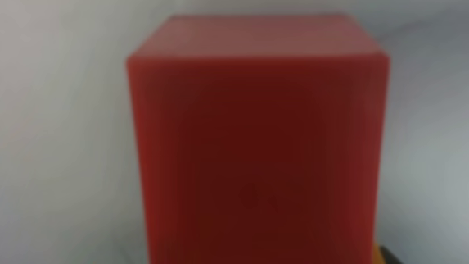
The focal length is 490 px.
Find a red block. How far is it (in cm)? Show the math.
Location: (260, 110)
Opposite edges: (138, 146), (380, 144)
Size in the image = √((380 − 138)² + (146 − 144)²) = 242 px
Physical size ≈ 3.9 cm
Depth = focal length × physical size ÷ size in the image = 490 × 3.9 ÷ 242 = 7.9 cm
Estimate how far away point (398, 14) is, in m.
0.111
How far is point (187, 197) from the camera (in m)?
0.083
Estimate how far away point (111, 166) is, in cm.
12.5
